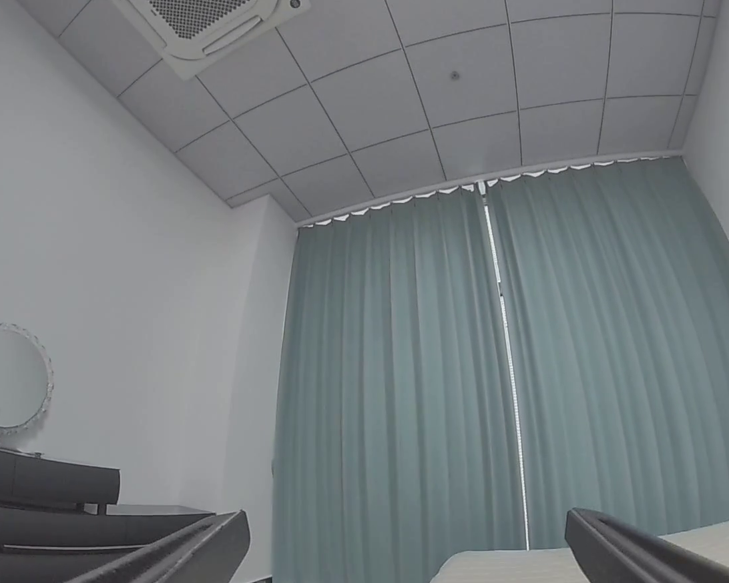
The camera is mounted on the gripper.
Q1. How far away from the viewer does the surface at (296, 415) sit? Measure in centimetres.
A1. about 230.1cm

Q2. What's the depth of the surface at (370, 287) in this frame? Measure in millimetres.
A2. about 2561mm

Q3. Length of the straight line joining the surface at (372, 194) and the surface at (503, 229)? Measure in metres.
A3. about 1.107m

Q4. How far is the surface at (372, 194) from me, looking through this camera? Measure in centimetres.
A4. about 287.3cm

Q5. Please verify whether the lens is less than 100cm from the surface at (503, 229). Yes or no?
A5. no

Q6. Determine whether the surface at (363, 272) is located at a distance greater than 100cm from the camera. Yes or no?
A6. yes

